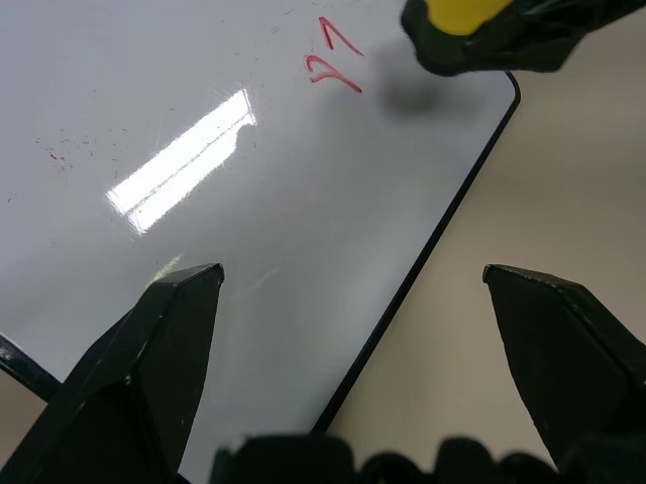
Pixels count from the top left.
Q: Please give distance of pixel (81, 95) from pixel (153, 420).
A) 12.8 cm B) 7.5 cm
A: A
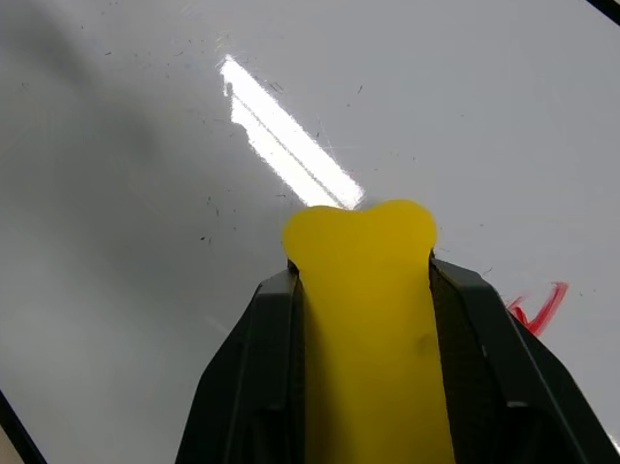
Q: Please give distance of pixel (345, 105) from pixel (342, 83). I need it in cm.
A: 0.7 cm.
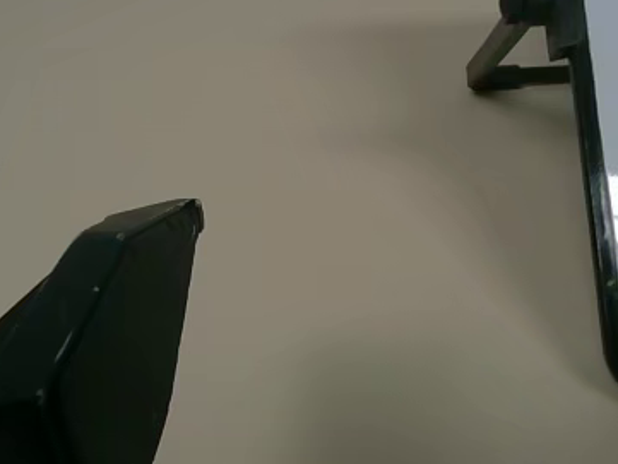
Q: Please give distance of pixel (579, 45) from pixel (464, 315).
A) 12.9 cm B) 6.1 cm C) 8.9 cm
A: C
